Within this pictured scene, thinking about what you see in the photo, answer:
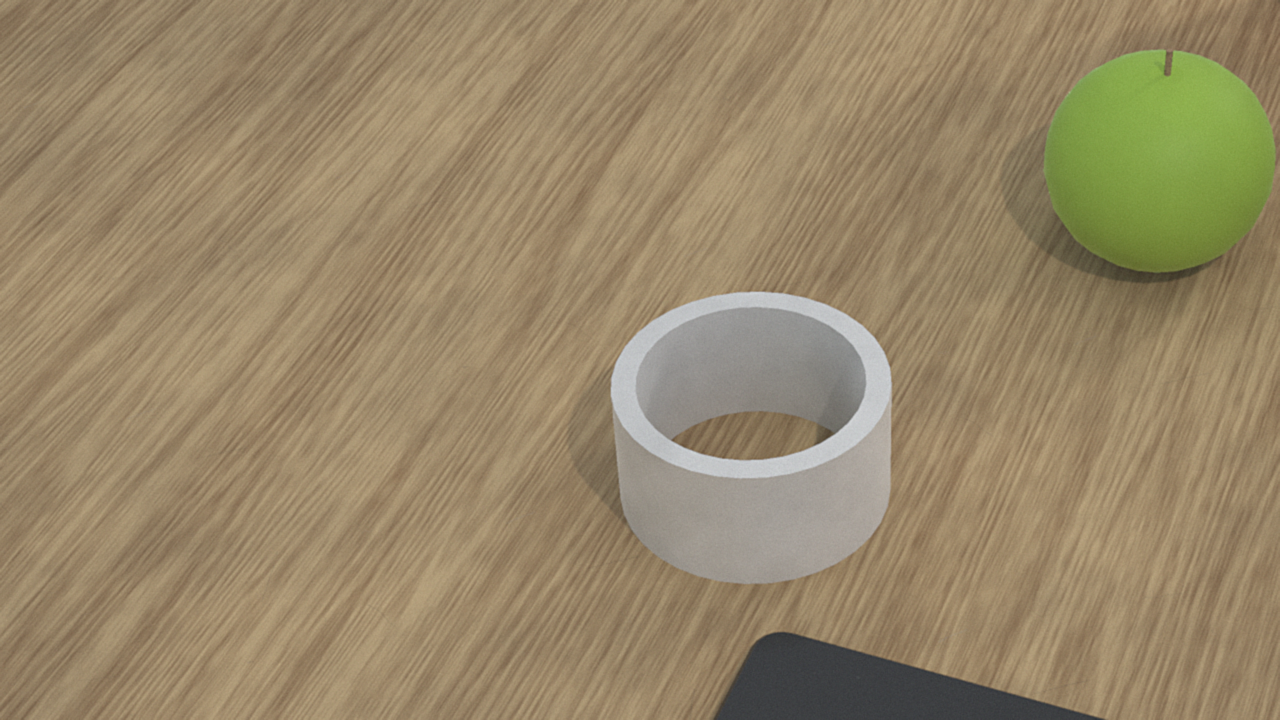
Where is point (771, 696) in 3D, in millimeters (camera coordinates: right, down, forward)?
(40, 103, 731)

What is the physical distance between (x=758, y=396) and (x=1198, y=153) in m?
0.176

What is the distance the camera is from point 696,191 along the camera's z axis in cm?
94.1

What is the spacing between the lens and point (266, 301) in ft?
2.970

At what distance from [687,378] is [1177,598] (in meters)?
0.181

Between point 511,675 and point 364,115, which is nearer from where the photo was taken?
point 511,675

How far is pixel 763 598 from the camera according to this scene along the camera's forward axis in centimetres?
77.3

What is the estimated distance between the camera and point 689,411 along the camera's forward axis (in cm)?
83.2

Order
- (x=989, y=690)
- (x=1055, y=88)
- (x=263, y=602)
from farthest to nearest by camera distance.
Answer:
(x=1055, y=88) > (x=263, y=602) > (x=989, y=690)

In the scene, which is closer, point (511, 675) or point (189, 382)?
point (511, 675)

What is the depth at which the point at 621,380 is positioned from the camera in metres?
0.785

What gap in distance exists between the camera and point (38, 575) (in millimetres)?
801

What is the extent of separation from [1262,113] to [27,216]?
482 mm

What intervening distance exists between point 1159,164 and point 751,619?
222 millimetres

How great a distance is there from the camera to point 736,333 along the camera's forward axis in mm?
817

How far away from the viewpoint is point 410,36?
3.407ft

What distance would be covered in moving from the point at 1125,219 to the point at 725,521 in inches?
7.73

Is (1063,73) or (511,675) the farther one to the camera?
(1063,73)

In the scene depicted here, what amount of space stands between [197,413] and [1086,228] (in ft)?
1.078

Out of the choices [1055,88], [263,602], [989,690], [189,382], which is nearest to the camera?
[989,690]

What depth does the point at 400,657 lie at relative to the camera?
2.504 ft

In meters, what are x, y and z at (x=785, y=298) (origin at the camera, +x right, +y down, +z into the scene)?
(0.050, -0.021, 0.812)

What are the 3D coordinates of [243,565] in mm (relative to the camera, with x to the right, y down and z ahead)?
(-133, 69, 799)
